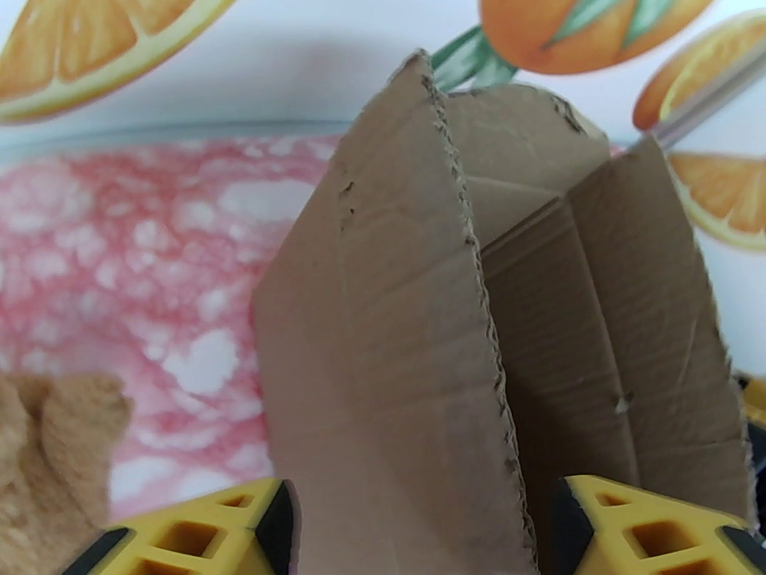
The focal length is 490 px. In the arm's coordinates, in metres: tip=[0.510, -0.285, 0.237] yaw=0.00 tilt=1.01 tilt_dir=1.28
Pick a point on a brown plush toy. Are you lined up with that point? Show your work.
Brown plush toy: pixel (44, 434)
Going straight down, the gripper lands at: (251, 482)
Gap right in the picture ≈ -0.123 m
Gap up in the picture ≈ 0.003 m
Picture right, in the arm's axes = (cos(yaw), sin(yaw)) = (cos(0.00), sin(0.00)) = (1.000, 0.000)
Picture up, in the arm's axes = (-sin(yaw), cos(yaw)) = (0.000, 1.000)
Move = gap right × picture right + gap up × picture up = -0.123 × (1.000, 0.000) + 0.003 × (0.000, 1.000) = (-0.123, 0.003) m
Goal = tip + move = (0.510, -0.285) + (-0.123, 0.003) = (0.387, -0.282) m
Distance to move = √((-0.123)² + 0.003²) = 0.123 m
Lined up (within 0.02 m)? 0.123 ≥ 0.02, so no
